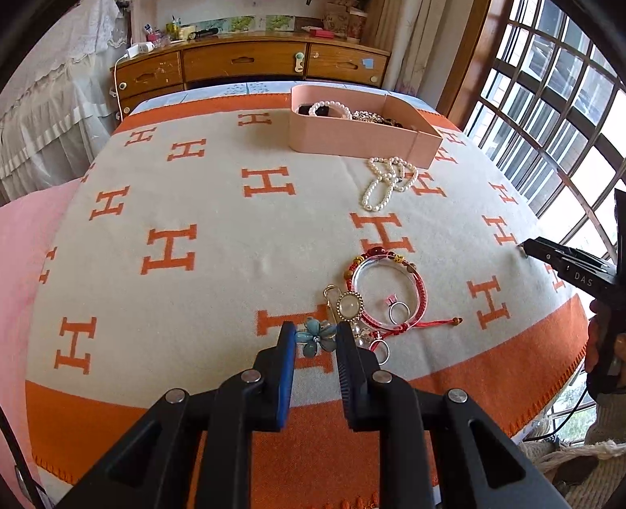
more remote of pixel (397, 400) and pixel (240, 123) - Pixel (240, 123)
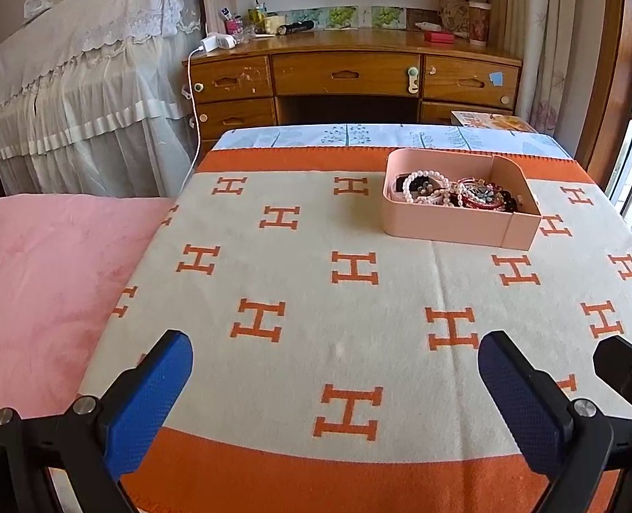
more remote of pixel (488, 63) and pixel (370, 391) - Pixel (488, 63)
